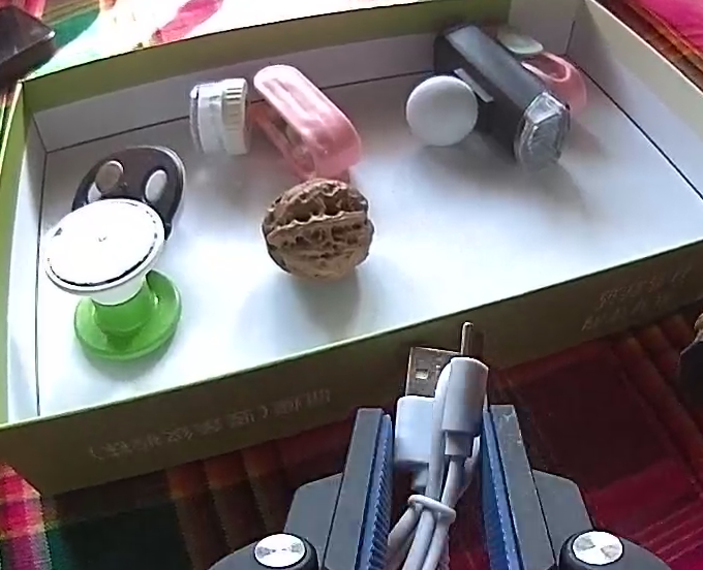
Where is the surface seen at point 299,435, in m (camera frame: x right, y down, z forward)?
(-0.014, 0.039, 0.163)

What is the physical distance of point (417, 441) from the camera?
4.68 inches

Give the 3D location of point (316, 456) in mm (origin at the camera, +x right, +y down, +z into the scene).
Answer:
(-9, 44, 159)

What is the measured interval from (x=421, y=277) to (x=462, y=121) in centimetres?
6.6

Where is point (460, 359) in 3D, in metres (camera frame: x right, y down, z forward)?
(0.021, 0.015, 0.125)

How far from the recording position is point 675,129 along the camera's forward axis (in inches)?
8.68

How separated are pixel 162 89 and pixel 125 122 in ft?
0.066

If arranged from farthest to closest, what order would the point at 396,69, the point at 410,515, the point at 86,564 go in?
the point at 396,69 → the point at 86,564 → the point at 410,515

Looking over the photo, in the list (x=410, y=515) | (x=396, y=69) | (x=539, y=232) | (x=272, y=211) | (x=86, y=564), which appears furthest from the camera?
(x=396, y=69)

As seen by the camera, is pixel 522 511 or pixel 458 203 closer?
pixel 522 511

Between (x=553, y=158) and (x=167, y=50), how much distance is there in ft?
0.492

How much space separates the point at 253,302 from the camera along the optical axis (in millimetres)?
188

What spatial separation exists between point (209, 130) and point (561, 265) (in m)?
0.127

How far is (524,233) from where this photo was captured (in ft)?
0.675

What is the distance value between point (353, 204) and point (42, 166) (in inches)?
5.18

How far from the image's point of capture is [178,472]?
15.6 cm

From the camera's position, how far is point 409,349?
14.3 centimetres

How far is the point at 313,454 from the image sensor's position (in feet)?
0.524

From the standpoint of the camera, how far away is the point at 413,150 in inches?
9.11

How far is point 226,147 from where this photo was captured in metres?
0.215

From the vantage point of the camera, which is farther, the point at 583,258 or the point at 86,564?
the point at 583,258

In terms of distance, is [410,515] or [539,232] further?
[539,232]

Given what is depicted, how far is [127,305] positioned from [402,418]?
87 millimetres
